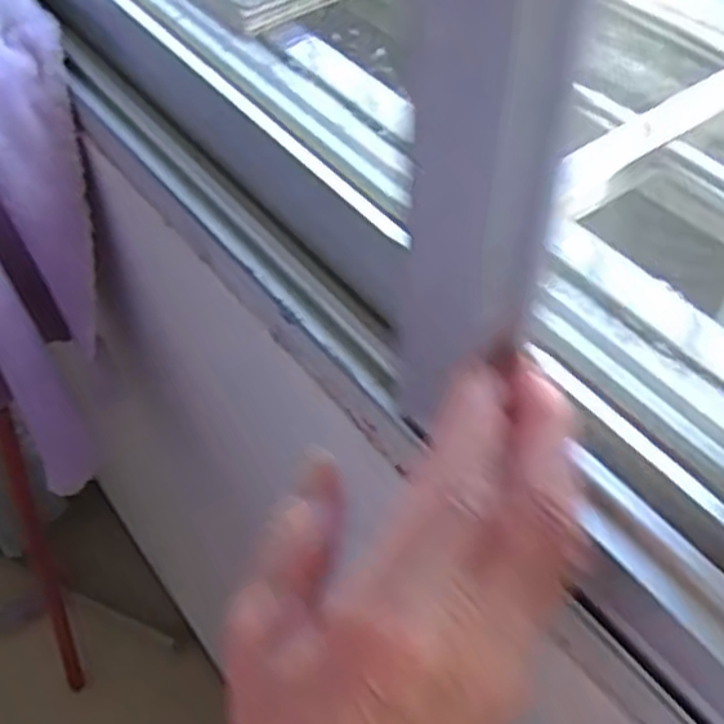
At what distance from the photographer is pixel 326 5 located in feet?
1.775

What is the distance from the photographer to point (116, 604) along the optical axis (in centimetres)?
137.0

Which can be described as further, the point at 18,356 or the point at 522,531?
the point at 18,356

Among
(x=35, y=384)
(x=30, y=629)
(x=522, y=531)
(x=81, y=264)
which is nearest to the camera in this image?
(x=522, y=531)

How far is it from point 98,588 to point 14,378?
896 millimetres

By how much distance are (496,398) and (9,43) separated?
34.8cm

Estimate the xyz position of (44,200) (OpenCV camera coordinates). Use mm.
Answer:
(-174, -89, 491)

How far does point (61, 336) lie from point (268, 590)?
0.454 metres

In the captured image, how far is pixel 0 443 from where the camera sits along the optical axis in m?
1.169

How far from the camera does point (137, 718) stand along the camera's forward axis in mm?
1328

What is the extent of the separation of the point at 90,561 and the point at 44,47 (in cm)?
107.8

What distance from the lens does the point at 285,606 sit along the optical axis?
248 mm

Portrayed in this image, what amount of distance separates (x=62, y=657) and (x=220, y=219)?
44.08 inches

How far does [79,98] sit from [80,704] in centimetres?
110.3

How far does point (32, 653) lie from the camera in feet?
4.375

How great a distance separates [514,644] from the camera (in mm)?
253

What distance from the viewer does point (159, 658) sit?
4.388 feet

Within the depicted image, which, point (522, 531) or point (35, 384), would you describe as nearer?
point (522, 531)

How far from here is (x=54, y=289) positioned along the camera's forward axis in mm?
528

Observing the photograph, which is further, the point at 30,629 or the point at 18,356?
the point at 30,629

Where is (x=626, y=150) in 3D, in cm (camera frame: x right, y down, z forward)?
(13.2, -10.7, 46.8)

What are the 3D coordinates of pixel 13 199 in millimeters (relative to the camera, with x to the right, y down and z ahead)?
(-189, -89, 486)

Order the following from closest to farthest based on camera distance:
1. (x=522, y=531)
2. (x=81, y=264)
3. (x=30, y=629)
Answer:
1. (x=522, y=531)
2. (x=81, y=264)
3. (x=30, y=629)
